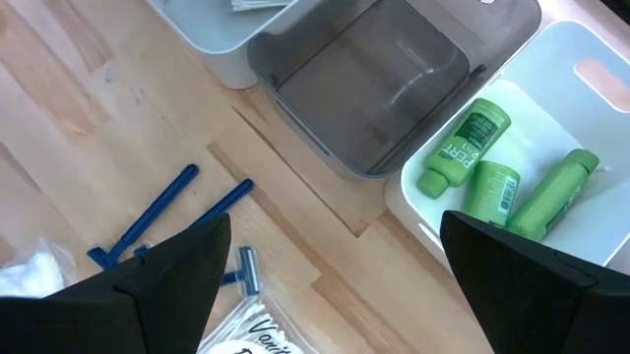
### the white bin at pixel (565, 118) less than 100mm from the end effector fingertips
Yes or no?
No.

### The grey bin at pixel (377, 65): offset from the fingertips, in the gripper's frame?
Right by 51mm, up by 47mm, forward by 234mm.

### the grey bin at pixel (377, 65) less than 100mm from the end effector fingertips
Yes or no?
No.

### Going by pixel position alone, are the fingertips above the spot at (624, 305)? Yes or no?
Yes.

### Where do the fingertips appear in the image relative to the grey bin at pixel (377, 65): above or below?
Below.

